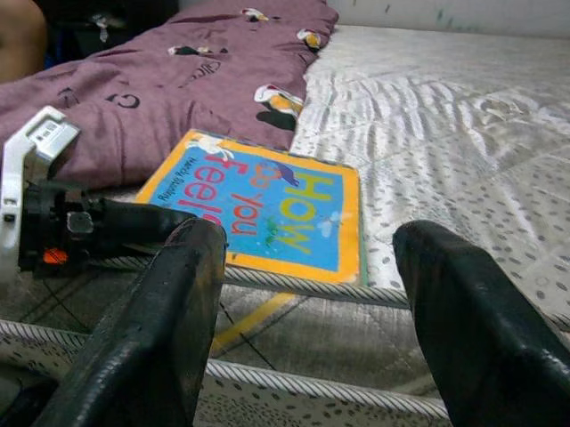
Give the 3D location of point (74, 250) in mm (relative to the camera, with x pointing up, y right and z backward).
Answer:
(-25, -129, -221)

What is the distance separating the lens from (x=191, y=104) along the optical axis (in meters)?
0.41

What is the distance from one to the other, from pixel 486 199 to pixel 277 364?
0.26 metres

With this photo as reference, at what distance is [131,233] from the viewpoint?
9.42 inches

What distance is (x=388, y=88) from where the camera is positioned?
67.0 centimetres

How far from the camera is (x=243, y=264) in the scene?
27.0cm

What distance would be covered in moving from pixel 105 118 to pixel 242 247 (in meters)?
0.19

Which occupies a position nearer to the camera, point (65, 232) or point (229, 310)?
point (65, 232)

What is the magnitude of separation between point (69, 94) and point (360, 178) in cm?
31.8

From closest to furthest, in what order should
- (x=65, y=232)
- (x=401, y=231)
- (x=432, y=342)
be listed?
1. (x=432, y=342)
2. (x=401, y=231)
3. (x=65, y=232)

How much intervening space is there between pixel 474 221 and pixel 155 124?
32.1 cm

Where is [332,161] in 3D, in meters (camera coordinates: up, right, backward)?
(0.053, 0.051, -0.402)

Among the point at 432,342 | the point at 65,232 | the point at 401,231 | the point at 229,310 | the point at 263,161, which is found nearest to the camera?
the point at 432,342

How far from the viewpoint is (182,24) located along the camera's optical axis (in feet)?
3.31

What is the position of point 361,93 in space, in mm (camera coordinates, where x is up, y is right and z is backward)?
(205, 133, -642)

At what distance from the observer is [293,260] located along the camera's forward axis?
0.908ft

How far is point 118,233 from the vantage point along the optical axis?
234 mm

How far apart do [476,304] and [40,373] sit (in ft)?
1.27

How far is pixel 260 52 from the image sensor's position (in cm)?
76.1

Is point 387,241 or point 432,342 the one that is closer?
point 432,342

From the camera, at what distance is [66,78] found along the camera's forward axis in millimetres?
410

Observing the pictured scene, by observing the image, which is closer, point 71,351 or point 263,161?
point 71,351
